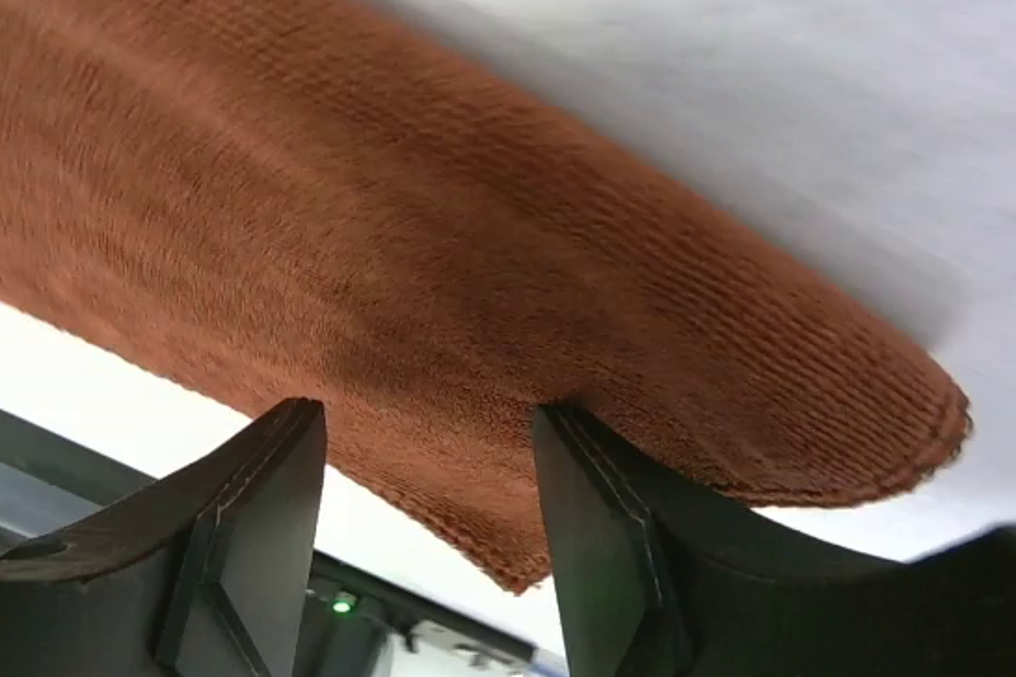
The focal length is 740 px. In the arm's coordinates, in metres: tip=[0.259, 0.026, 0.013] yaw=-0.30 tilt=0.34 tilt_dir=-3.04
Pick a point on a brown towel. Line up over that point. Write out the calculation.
Brown towel: pixel (123, 123)
Where the gripper would land: (422, 389)
Offset right in the image ≈ -0.051 m
Offset up in the image ≈ 0.054 m
Image right, in the arm's axes = (cos(yaw), sin(yaw)) = (cos(-0.30), sin(-0.30)) = (0.955, -0.296)
Image up, in the arm's axes = (-sin(yaw), cos(yaw)) = (0.296, 0.955)
Move = offset right * image right + offset up * image up = -0.051 * (0.955, -0.296) + 0.054 * (0.296, 0.955) = (-0.033, 0.067) m
Target = tip + move = (0.259, 0.026) + (-0.033, 0.067) = (0.226, 0.093) m
Length of the move = sqrt((-0.033)^2 + 0.067^2) = 0.075 m
Lined up before the move (within 0.02 m)? 0.075 >= 0.02, so no
